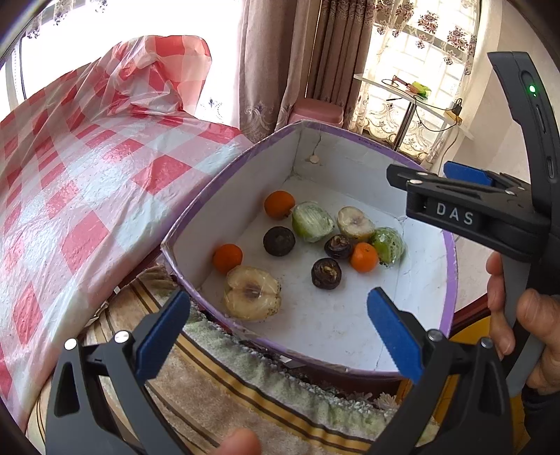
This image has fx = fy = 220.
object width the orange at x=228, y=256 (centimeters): 3.7
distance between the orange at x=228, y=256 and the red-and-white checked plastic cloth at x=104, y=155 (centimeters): 24.3
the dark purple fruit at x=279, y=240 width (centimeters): 4.1
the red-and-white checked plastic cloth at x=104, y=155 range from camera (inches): 8.8
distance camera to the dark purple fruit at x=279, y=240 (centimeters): 27.3
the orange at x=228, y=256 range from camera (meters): 0.238
